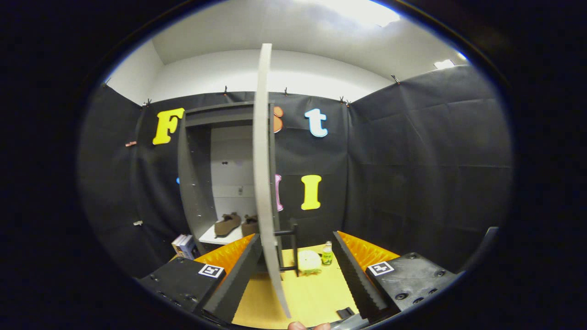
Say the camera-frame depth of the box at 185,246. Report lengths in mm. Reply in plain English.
The estimated depth of the box at 185,246 from the camera is 506mm.
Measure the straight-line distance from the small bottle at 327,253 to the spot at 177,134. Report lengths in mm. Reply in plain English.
The distance of the small bottle at 327,253 from the spot at 177,134 is about 1208mm.
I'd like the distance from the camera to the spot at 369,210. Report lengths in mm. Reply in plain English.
The spot at 369,210 sits 1051mm from the camera.
